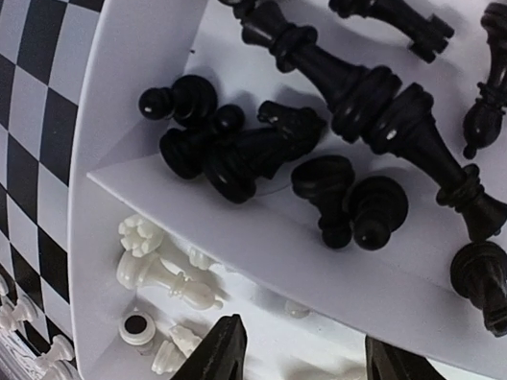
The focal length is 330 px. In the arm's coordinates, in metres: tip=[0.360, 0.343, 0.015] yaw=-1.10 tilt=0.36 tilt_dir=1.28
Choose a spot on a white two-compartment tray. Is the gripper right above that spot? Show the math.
White two-compartment tray: pixel (164, 30)
Going straight down, the gripper lands at: (304, 326)
Error right in the image ≈ -0.033 m
Error up in the image ≈ 0.089 m
Image right, in the arm's axes = (cos(yaw), sin(yaw)) = (cos(-1.10), sin(-1.10)) = (0.454, -0.891)
Image up, in the arm's axes = (-sin(yaw), cos(yaw)) = (0.891, 0.454)
Move = error right · image right + error up · image up = -0.033 · (0.454, -0.891) + 0.089 · (0.891, 0.454) = (0.064, 0.070) m
Target = tip + move = (0.360, 0.343) + (0.064, 0.070) = (0.424, 0.413) m
Length of the move = √(0.064² + 0.070²) = 0.095 m
Lined up (within 0.02 m)? 0.095 ≥ 0.02, so no
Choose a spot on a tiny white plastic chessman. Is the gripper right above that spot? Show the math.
Tiny white plastic chessman: pixel (145, 272)
Going straight down, the gripper lands at: (304, 326)
Error right in the image ≈ -0.053 m
Error up in the image ≈ 0.015 m
Image right, in the arm's axes = (cos(yaw), sin(yaw)) = (cos(-1.10), sin(-1.10)) = (0.454, -0.891)
Image up, in the arm's axes = (-sin(yaw), cos(yaw)) = (0.891, 0.454)
Move = error right · image right + error up · image up = -0.053 · (0.454, -0.891) + 0.015 · (0.891, 0.454) = (-0.011, 0.054) m
Target = tip + move = (0.360, 0.343) + (-0.011, 0.054) = (0.349, 0.397) m
Length of the move = √((-0.011)² + 0.054²) = 0.055 m
Lined up (within 0.02 m)? 0.055 ≥ 0.02, so no
